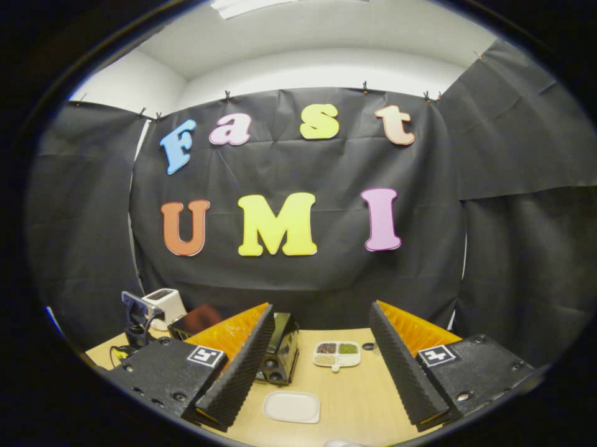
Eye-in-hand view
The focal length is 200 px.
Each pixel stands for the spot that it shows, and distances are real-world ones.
Distance between point (x=359, y=87) and point (x=278, y=94) please
Around 497 millimetres
As seen in the photo, which lies farther from the camera: point (x=227, y=113) or point (x=443, y=119)?
Point (x=227, y=113)
What distance is point (x=329, y=113) from the camera at?
Around 910 millimetres
What distance is point (x=364, y=268) from the camera at?
Around 807 millimetres
Depth to point (x=260, y=265), please.
Around 881 millimetres
How far from the camera would you say point (x=278, y=94) is?
Around 943 millimetres
please estimate depth for point (x=359, y=87)
Around 898 millimetres
